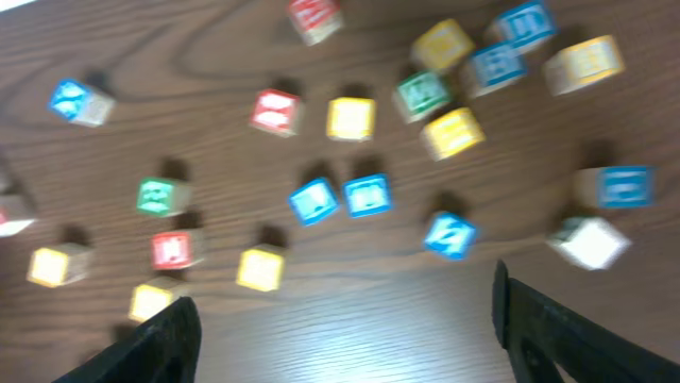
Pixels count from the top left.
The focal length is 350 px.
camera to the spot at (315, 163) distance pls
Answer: 31.8 cm.
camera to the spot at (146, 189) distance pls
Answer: 30.2 cm.
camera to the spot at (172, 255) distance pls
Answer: 30.0 cm.
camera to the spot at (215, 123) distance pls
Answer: 32.8 cm.
